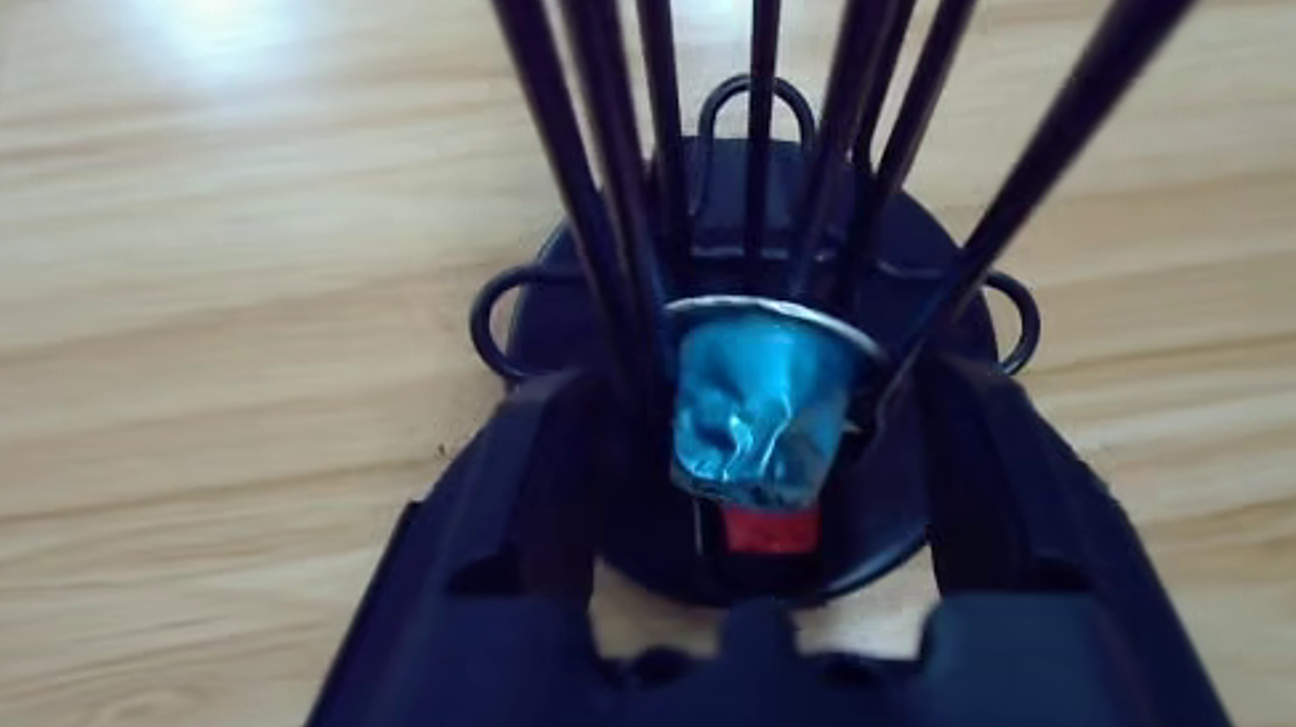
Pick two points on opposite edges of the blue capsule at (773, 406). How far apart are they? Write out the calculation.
Real size ~ 3.0 cm
Edge pixels: (773, 302), (773, 509)
Apparent size = 509 - 302 = 207 px
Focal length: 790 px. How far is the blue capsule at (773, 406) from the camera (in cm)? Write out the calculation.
Depth = focal length * real size / apparent size = 790 * 3.0 / 207 = 11.4 cm
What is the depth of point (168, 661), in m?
0.161
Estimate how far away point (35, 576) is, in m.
0.163
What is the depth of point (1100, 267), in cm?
19.4
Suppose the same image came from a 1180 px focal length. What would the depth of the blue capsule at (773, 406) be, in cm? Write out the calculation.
Depth = focal length * real size / apparent size = 1180 * 3.0 / 207 = 17.1 cm
